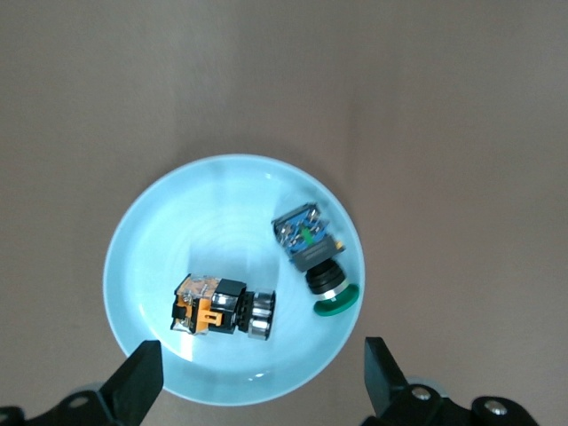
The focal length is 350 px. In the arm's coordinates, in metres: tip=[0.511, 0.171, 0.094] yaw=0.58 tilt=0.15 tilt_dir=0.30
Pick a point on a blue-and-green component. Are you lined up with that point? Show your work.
Blue-and-green component: pixel (311, 248)
Where the gripper would land: (256, 295)
Error right in the picture ≈ 0.039 m
Error up in the picture ≈ 0.030 m
Picture right, in the arm's axes = (cos(yaw), sin(yaw)) = (cos(0.58), sin(0.58)) = (0.836, 0.548)
Picture up, in the arm's axes = (-sin(yaw), cos(yaw)) = (-0.548, 0.836)
Move = error right × picture right + error up × picture up = 0.039 × (0.836, 0.548) + 0.030 × (-0.548, 0.836) = (0.016, 0.046) m
Goal = tip + move = (0.511, 0.171) + (0.016, 0.046) = (0.527, 0.217) m
Distance to move = √(0.016² + 0.046²) = 0.049 m
Lined up (within 0.02 m)? 0.049 ≥ 0.02, so no
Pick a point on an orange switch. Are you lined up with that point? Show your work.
Orange switch: pixel (222, 306)
Where the gripper would land: (256, 295)
Error right in the picture ≈ -0.023 m
Error up in the picture ≈ -0.004 m
Picture right, in the arm's axes = (cos(yaw), sin(yaw)) = (cos(0.58), sin(0.58)) = (0.836, 0.548)
Picture up, in the arm's axes = (-sin(yaw), cos(yaw)) = (-0.548, 0.836)
Move = error right × picture right + error up × picture up = -0.023 × (0.836, 0.548) + (-0.004) × (-0.548, 0.836) = (-0.017, -0.016) m
Goal = tip + move = (0.511, 0.171) + (-0.017, -0.016) = (0.494, 0.155) m
Distance to move = √((-0.017)² + (-0.016)²) = 0.023 m
Lined up (within 0.02 m)? 0.023 ≥ 0.02, so no
